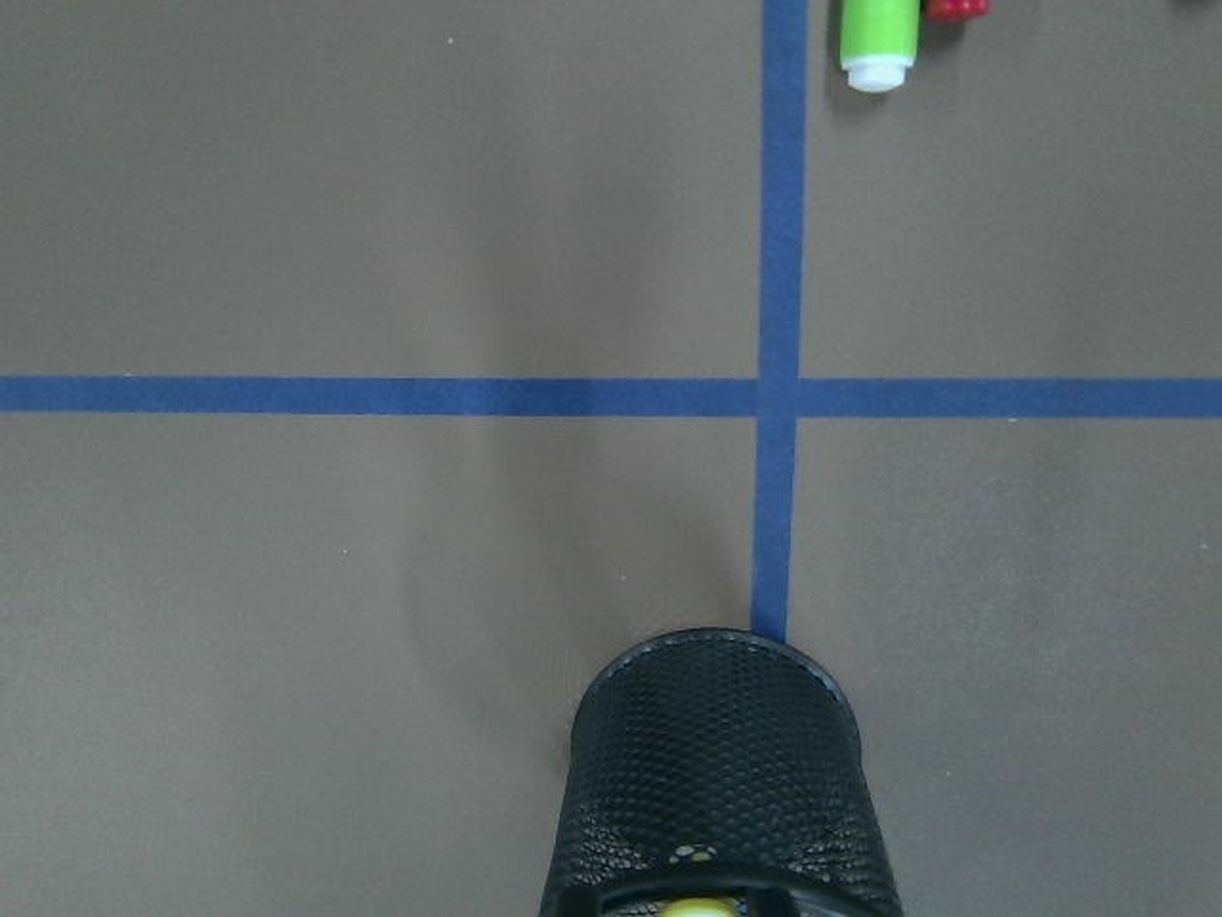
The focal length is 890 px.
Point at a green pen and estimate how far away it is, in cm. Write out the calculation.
Pixel: (871, 46)
Edge pixels: (841, 46), (915, 46)
Apparent size = 915 - 841 = 74 px
Actual size ≈ 1.5 cm
Distance = focal length · actual size / apparent size = 890 · 1.5 / 74 = 18.0 cm
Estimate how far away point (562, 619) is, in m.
0.25
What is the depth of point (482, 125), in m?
0.21
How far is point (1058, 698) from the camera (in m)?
0.24
